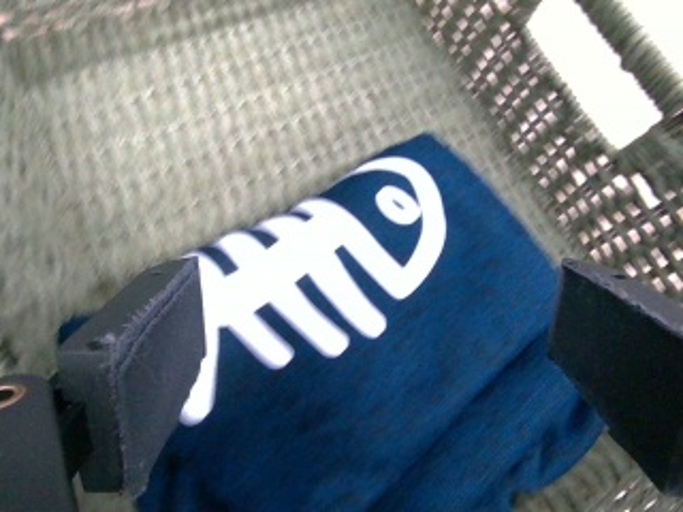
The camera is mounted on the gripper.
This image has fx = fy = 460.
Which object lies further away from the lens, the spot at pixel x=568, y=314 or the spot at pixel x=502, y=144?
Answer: the spot at pixel x=502, y=144
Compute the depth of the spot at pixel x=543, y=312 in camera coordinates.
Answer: 236 mm
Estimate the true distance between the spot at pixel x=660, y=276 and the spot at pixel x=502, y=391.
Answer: 99 mm
